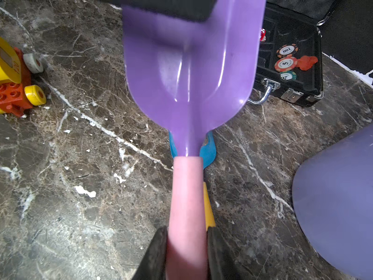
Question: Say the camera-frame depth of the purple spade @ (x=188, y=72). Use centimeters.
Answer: 9.3 cm.

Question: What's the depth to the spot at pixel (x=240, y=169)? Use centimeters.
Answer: 24.8 cm.

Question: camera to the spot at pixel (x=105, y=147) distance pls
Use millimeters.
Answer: 233 mm.

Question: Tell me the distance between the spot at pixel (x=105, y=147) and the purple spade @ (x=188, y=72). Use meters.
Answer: 0.193 m.

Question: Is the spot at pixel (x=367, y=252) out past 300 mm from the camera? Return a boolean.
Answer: False

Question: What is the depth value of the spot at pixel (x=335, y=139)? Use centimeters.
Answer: 29.8 cm.

